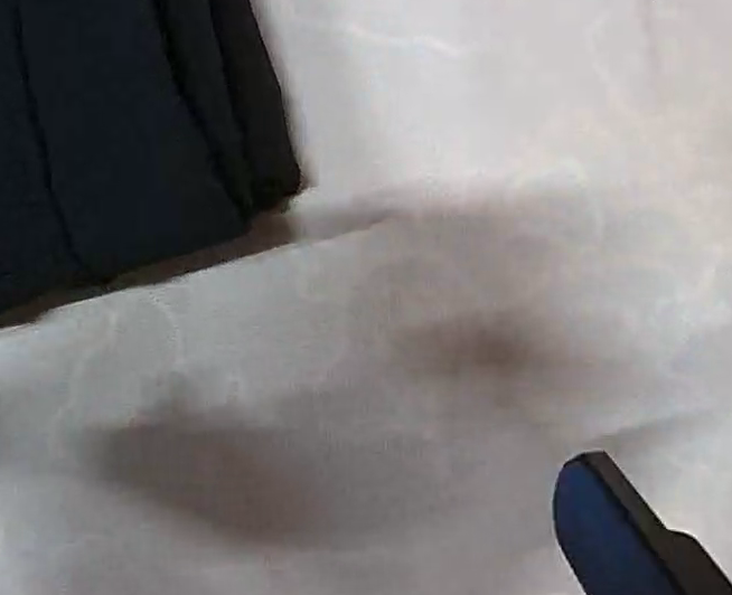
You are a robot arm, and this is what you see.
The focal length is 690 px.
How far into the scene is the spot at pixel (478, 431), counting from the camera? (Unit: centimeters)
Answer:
It's about 22.8 centimeters away.
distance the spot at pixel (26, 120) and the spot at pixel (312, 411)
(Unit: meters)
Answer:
It comes to 0.131 meters.
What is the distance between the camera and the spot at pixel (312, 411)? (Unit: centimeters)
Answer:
23.2 centimeters or so.
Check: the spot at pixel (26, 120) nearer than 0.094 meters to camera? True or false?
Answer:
False.
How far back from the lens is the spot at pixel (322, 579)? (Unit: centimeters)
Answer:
I'd estimate 23.6 centimeters.
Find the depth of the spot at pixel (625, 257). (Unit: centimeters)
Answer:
I'd estimate 22.3 centimeters.
